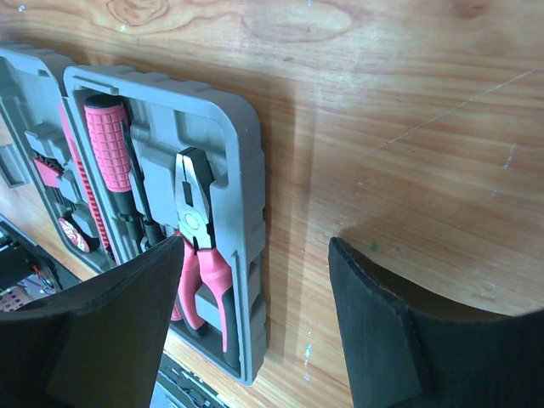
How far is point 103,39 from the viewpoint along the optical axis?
178mm

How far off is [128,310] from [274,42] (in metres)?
0.102

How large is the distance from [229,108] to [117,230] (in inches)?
6.00

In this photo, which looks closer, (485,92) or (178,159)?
(485,92)

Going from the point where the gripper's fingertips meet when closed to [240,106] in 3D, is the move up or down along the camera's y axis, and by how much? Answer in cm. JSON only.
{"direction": "up", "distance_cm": 5.6}

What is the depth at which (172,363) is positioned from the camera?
0.405 metres

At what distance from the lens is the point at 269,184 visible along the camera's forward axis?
0.157 meters

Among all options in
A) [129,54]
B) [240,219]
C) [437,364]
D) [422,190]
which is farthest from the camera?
[129,54]

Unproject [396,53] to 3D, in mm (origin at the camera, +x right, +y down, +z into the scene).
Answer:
(38, -45, 99)

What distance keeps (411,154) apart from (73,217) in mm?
299

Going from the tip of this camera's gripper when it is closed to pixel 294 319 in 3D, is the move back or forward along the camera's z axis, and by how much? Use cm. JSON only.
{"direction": "forward", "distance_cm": 5.0}

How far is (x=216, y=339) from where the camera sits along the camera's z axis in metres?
0.246

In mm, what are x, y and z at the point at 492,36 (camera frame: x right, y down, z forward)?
(57, -43, 84)

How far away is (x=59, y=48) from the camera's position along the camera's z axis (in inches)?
8.29

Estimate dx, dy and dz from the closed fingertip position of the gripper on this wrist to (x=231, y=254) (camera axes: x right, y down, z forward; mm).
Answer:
(-12, 6, 13)

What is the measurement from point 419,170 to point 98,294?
4.10 inches

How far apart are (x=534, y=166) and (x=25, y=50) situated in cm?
26.9

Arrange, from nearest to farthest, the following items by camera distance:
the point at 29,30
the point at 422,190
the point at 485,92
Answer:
the point at 485,92 < the point at 422,190 < the point at 29,30

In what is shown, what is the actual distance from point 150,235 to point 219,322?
7.2cm

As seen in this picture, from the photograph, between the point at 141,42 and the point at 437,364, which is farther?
the point at 141,42

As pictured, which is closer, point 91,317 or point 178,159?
point 91,317

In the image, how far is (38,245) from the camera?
544 millimetres

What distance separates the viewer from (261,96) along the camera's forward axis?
0.135 m

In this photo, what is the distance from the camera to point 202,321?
24.1 centimetres

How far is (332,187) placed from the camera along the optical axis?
0.136 m

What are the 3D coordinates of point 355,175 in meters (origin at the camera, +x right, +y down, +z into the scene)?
(0.033, -0.010, 0.127)

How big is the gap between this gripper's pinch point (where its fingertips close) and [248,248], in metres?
0.007
